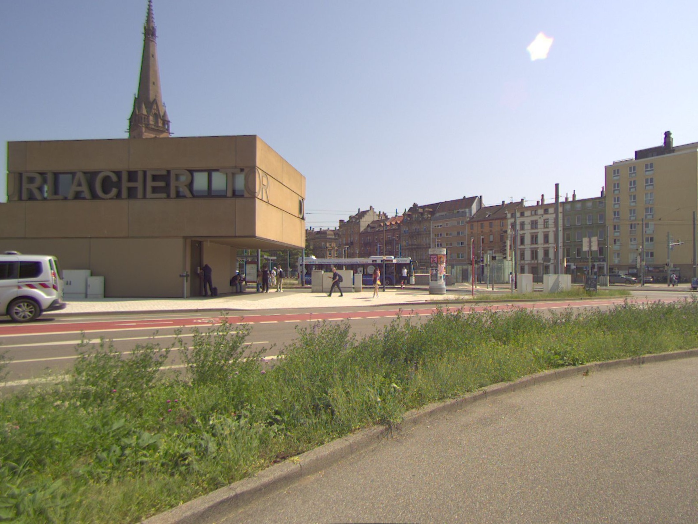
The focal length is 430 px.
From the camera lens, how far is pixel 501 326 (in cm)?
749

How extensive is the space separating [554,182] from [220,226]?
69.7 ft

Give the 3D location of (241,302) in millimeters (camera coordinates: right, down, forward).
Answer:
(-4437, 1626, 18290)

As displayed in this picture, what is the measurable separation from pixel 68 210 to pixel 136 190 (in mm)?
3702

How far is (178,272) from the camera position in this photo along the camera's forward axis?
20799 mm

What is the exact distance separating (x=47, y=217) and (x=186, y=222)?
23.7 feet

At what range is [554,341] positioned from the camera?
19.9 ft

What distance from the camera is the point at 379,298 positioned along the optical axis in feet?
67.3

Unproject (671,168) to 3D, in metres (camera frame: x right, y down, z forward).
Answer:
(58.89, -16.40, 74.59)

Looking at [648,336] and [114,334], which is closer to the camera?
[648,336]

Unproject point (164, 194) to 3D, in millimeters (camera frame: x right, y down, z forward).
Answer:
(-8868, -3129, 21442)

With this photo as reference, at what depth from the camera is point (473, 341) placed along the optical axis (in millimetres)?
6347

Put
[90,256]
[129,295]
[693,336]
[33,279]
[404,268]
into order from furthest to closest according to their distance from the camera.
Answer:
[404,268] > [90,256] > [129,295] > [33,279] > [693,336]

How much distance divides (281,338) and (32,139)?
20704 millimetres

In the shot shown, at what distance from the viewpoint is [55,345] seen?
8339 mm

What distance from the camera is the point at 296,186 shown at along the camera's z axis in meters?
28.2

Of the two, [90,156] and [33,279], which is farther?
[90,156]

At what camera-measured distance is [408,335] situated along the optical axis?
18.4 feet

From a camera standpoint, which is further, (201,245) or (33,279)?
(201,245)

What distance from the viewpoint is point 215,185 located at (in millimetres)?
21299

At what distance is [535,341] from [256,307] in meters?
11.8

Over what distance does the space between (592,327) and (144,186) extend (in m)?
20.7

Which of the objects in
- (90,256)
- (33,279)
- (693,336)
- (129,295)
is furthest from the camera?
(90,256)
